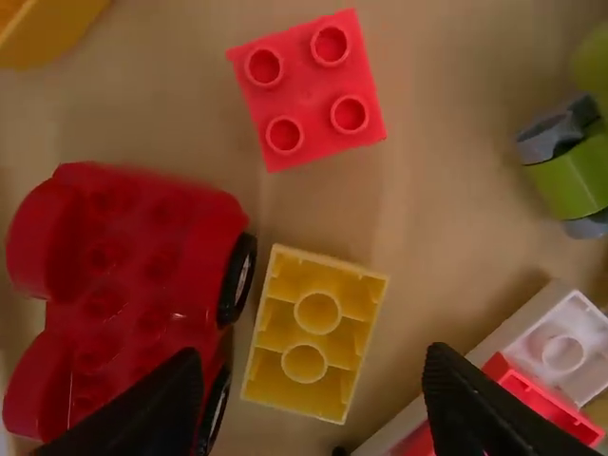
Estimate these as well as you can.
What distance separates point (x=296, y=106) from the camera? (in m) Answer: 0.092
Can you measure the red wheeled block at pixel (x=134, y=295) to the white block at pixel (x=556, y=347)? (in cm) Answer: 12.7
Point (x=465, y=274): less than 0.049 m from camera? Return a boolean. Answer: false
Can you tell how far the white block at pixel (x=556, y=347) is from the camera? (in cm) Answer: 11.4
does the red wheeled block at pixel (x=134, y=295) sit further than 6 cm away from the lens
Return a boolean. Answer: true
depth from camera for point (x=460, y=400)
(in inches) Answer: 2.9
